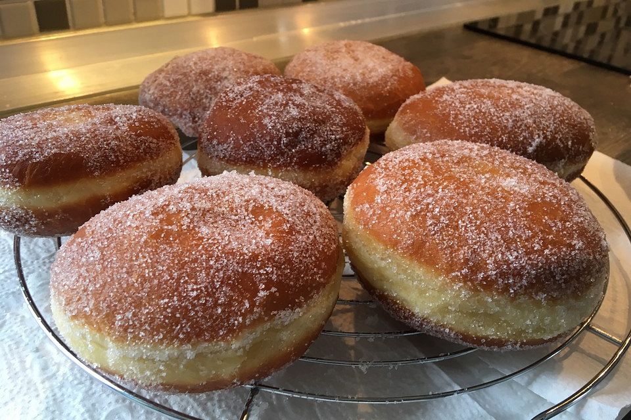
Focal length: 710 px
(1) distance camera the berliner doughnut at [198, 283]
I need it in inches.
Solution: 8 inches.
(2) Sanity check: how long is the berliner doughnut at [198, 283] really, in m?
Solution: 0.09 metres.
